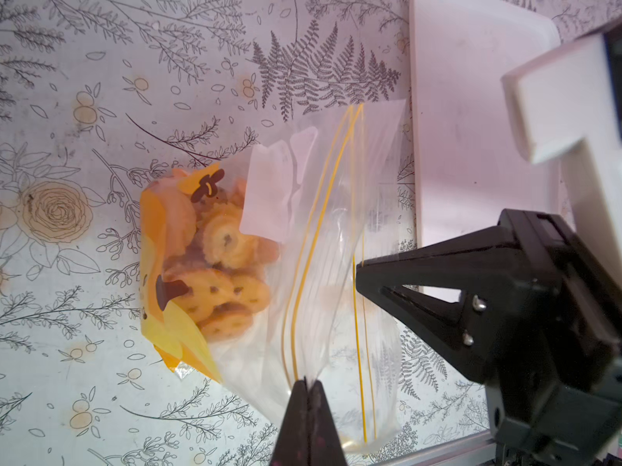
<question>Let me check the distance from the spot at pixel 294,74 to the white tray near 471,120.</question>
<answer>22.9 cm</answer>
<question>Let me check the distance from the spot at pixel 11,153 to the spot at pixel 441,425.</question>
<answer>47.7 cm</answer>
<question>Let me check the distance from the spot at pixel 348,103 to the spot at pixel 81,206.</question>
<answer>23.4 cm</answer>
